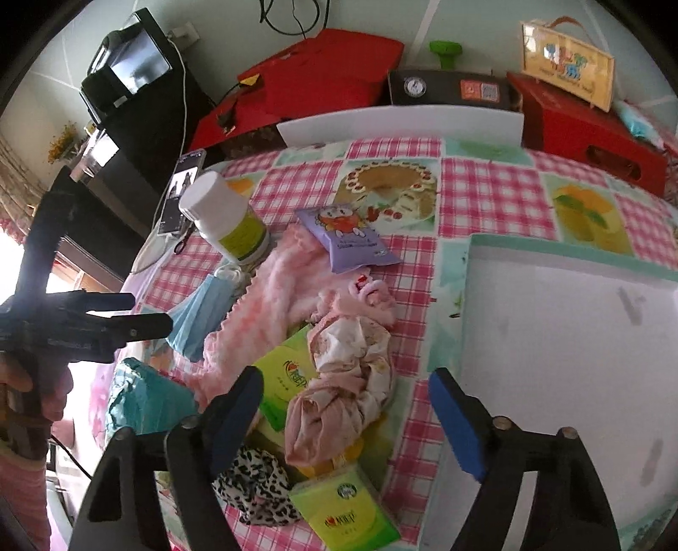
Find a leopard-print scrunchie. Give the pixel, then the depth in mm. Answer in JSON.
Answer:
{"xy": [254, 483], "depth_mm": 142}

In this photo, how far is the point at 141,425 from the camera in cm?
12.0

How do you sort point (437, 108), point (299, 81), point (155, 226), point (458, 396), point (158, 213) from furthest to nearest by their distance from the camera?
point (158, 213)
point (155, 226)
point (299, 81)
point (437, 108)
point (458, 396)

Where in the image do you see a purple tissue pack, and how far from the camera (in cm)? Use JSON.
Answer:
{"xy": [348, 237], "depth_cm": 21.6}

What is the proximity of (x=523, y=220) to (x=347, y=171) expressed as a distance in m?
0.209

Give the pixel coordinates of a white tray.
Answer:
[571,360]

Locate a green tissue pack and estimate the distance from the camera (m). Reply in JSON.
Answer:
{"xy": [284, 381], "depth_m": 0.158}

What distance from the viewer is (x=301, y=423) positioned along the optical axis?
12.6cm

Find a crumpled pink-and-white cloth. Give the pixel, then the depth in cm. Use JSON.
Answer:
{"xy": [348, 373], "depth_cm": 14.4}

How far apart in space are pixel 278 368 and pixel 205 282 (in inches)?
5.32

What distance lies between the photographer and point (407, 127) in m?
0.317

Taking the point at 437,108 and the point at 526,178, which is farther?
the point at 437,108

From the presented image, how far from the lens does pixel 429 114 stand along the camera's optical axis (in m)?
0.287

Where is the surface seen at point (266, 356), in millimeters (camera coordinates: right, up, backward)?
(-51, -39, -166)

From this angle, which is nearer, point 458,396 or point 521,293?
point 458,396

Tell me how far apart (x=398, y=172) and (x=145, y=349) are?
0.380 metres

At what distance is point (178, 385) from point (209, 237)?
0.140m

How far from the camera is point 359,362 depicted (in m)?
0.151

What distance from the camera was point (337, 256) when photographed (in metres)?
0.199

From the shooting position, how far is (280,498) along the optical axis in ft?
0.461

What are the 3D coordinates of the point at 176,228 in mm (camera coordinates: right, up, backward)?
(-275, 116, -353)

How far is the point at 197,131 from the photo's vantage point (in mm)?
486
